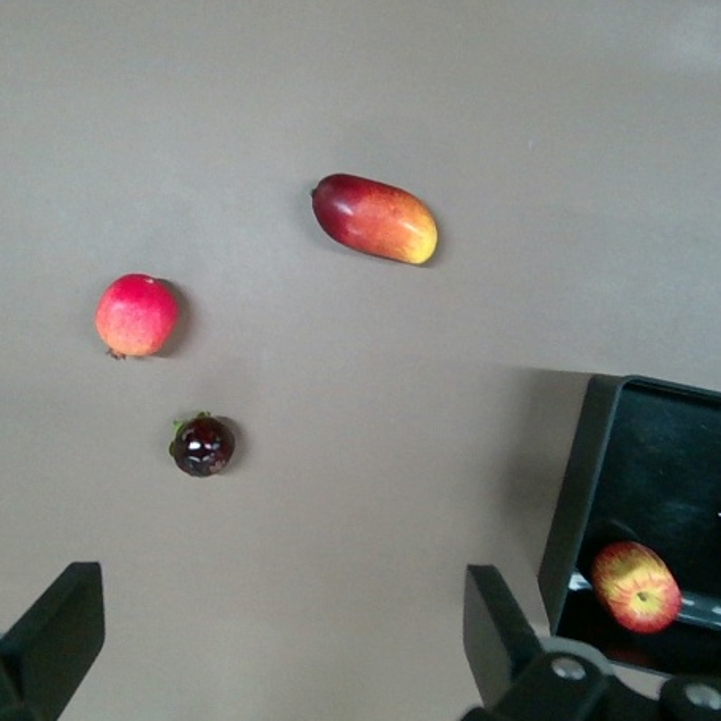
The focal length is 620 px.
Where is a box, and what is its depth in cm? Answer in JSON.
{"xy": [667, 453], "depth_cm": 58.6}
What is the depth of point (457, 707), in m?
0.638
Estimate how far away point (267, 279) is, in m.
0.617
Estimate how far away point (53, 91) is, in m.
0.624
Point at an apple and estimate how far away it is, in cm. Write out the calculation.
Pixel: (636, 587)
Endpoints: (609, 611), (663, 562)
Size in pixels = √((663 - 609)² + (611 - 562)²) = 73 px
Real size ≈ 6.4 cm
Distance from the camera = focal length × real size / size in pixels = 620 × 6.4 / 73 = 54.4 cm
